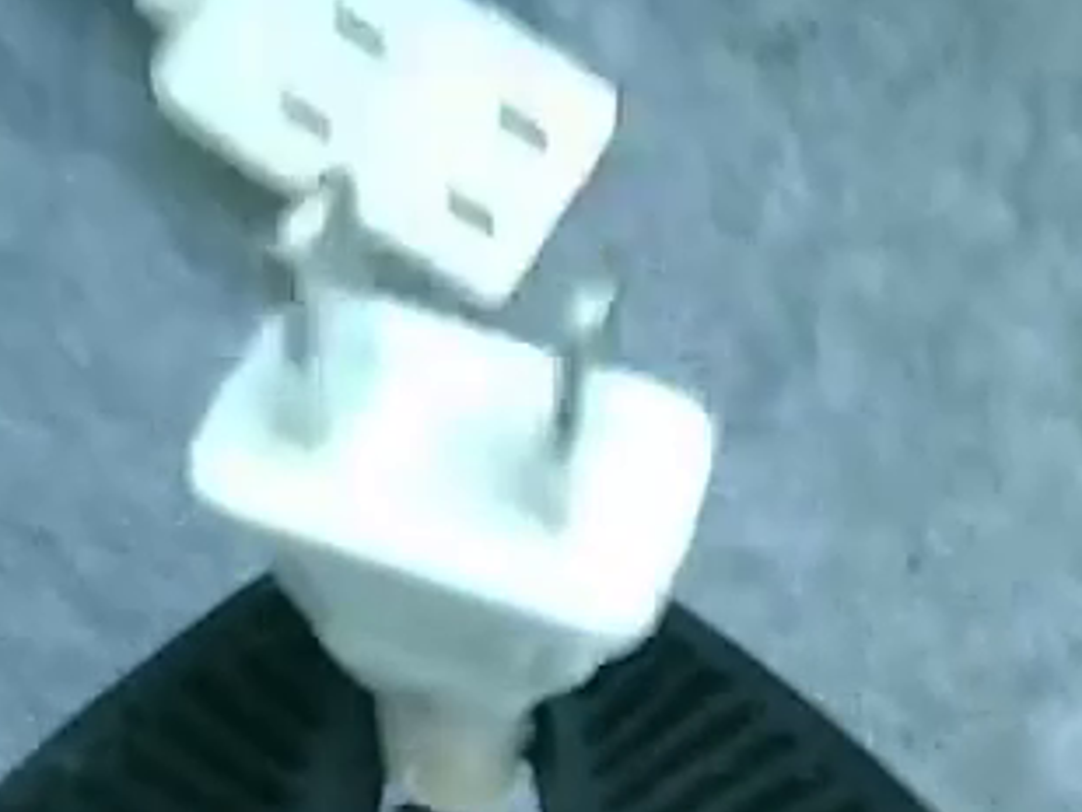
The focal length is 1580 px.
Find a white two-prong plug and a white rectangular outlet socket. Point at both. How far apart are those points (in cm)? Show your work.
White two-prong plug: at (456, 495), depth ≈ 9.8 cm
White rectangular outlet socket: at (386, 106), depth ≈ 18.5 cm
Difference across the image ≈ 3.5 cm
Depth difference = 18.5 - 9.8 = 8.7 cm
Total distance = sqrt(difference across the image^2 + depth difference^2) = sqrt(3.5^2 + 8.7^2) = 9.4 cm
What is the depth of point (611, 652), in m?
0.102
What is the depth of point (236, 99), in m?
0.186
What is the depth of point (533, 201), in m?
0.187
